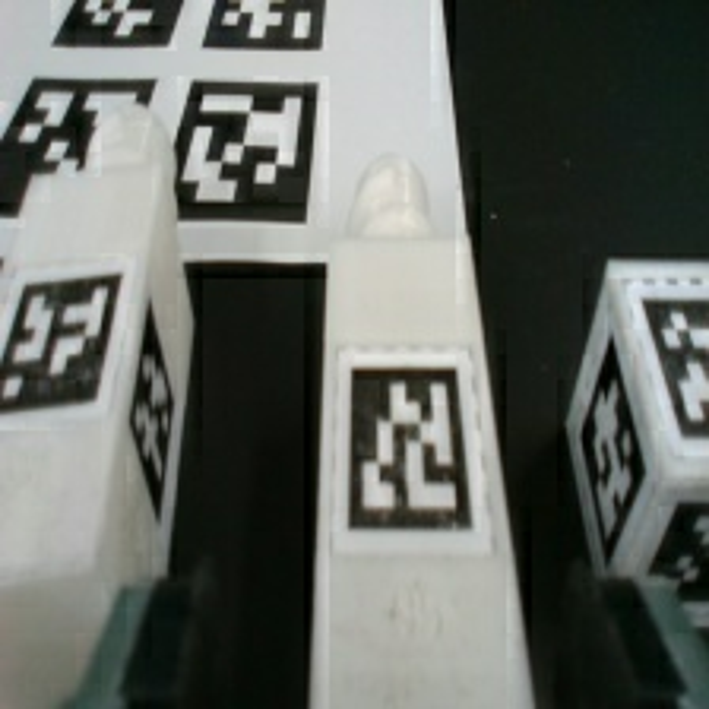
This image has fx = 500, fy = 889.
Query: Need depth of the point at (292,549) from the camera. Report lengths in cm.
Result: About 11.1 centimeters
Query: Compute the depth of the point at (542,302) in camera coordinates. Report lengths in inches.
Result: About 5.6 inches
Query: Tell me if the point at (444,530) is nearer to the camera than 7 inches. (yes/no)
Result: Yes
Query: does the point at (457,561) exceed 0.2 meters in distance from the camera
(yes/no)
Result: No
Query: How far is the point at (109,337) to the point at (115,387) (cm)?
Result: About 0.8 centimeters
